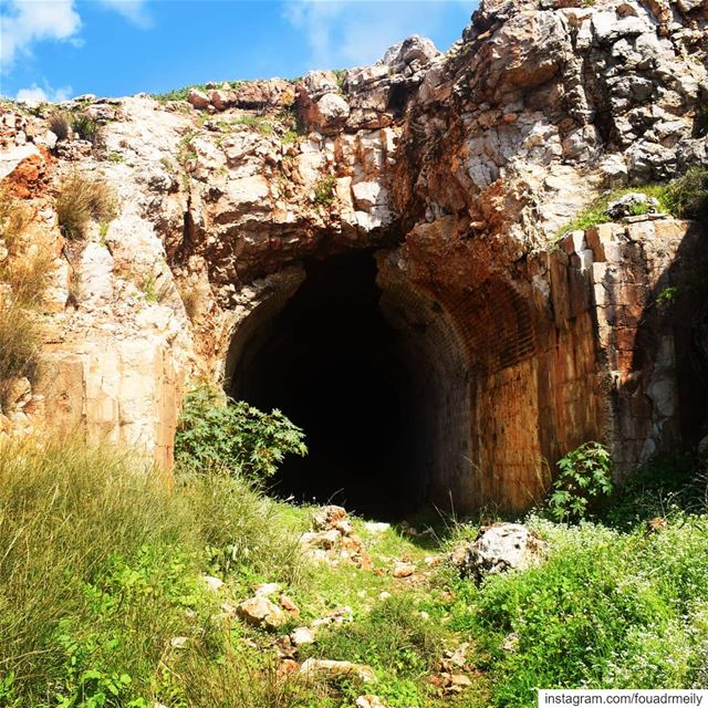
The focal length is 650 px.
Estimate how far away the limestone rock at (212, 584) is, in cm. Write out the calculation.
Edges: (202, 579), (224, 585)
Actual size ≈ 17.7 cm
Size in the image = √((224 − 202)² + (585 − 579)²) = 23 px
Depth = focal length × actual size / size in the image = 650 × 17.7 / 23 = 500.2 cm
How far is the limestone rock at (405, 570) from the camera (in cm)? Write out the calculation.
Edges: (393, 570), (415, 570)
Actual size ≈ 24.1 cm
Size in the image = 415 − 393 = 22 px
Depth = focal length × actual size / size in the image = 650 × 24.1 / 22 = 712.0 cm
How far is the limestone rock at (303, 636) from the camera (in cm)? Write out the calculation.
Edges: (289, 636), (314, 636)
Actual size ≈ 18.4 cm
Size in the image = 314 − 289 = 25 px
Depth = focal length × actual size / size in the image = 650 × 18.4 / 25 = 478.4 cm
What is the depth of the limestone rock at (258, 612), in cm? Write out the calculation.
Edges: (236, 609), (286, 617)
Actual size ≈ 38.7 cm
Size in the image = √((286 − 236)² + (617 − 609)²) = 51 px
Depth = focal length × actual size / size in the image = 650 × 38.7 / 51 = 493.2 cm
